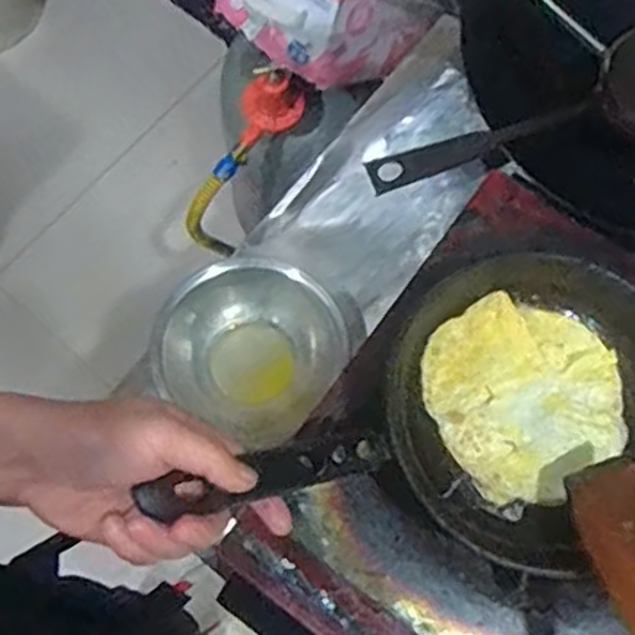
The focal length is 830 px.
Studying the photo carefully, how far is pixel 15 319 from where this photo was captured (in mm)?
1608

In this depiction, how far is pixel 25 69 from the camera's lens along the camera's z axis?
1730mm

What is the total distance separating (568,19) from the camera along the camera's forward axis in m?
0.74

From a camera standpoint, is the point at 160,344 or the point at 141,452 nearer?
the point at 141,452

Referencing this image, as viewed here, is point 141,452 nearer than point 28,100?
Yes

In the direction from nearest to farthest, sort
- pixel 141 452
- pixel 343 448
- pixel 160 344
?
pixel 141 452 → pixel 343 448 → pixel 160 344

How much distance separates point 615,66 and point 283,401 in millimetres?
426

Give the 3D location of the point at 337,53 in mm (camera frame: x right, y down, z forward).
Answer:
(21, -286, 892)

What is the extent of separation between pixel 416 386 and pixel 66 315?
1.21 m

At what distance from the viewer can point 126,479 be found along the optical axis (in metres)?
0.43

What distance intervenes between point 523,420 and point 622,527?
0.10m

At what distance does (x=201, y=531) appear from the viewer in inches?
17.31

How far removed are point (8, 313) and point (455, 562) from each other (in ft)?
4.11

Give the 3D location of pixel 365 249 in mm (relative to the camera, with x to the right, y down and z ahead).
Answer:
(42, -61, 741)

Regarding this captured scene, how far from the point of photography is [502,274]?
1.889ft

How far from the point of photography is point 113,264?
163.4 cm

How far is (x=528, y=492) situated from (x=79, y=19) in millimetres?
1539

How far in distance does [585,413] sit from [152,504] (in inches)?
11.80

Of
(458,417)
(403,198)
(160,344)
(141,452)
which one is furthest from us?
(403,198)

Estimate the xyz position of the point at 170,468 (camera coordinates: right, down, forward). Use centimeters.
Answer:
(-7.8, 8.0, 43.6)

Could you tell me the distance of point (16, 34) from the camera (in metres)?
1.71

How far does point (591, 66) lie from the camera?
75.7 cm

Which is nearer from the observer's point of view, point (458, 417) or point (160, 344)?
point (458, 417)
